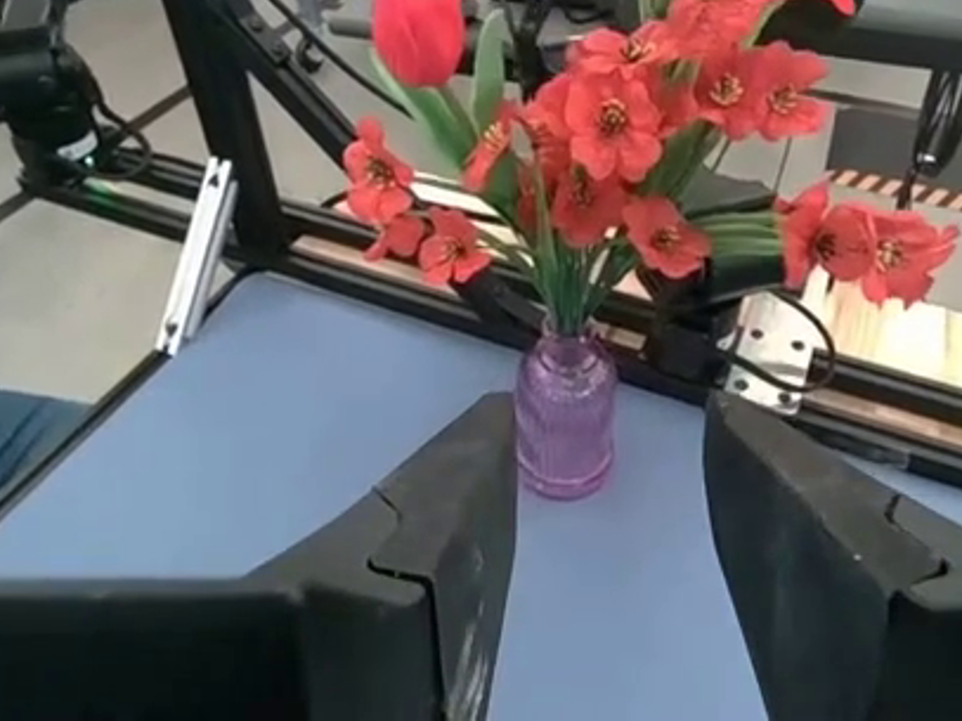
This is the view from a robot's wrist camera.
fingertip distance (the purple vase at pixel (568, 414)) (metres) = 0.33
